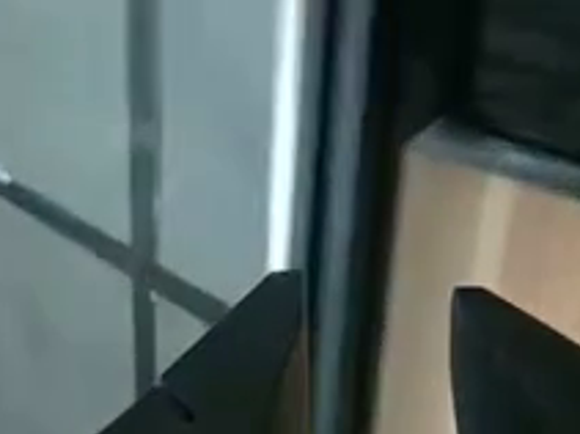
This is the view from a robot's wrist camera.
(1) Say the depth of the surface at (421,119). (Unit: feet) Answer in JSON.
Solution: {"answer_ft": 0.6}
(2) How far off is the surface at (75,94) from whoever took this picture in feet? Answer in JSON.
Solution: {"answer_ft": 5.8}
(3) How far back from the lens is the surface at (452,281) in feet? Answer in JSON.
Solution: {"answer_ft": 0.7}
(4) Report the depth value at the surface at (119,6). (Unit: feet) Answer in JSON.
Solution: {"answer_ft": 5.3}
